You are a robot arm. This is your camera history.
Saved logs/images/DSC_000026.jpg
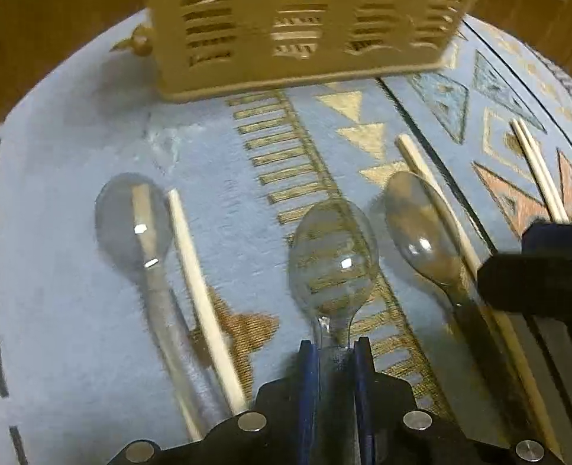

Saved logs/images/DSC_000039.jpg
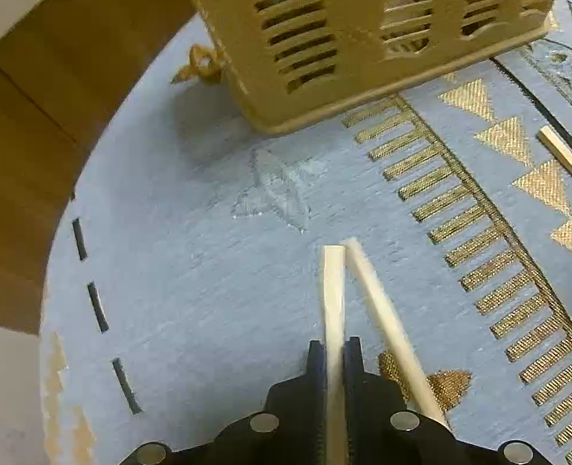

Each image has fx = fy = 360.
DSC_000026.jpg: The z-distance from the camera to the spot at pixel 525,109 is 8.1 in.
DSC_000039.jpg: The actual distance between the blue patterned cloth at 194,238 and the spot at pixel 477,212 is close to 4.5 in.
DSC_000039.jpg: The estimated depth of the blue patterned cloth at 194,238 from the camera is 6.0 in.
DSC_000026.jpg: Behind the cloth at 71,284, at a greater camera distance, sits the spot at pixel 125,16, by 6.8 in.
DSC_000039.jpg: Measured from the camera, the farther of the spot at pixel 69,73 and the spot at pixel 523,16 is the spot at pixel 69,73.
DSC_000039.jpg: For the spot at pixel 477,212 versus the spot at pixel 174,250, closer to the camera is the spot at pixel 477,212.
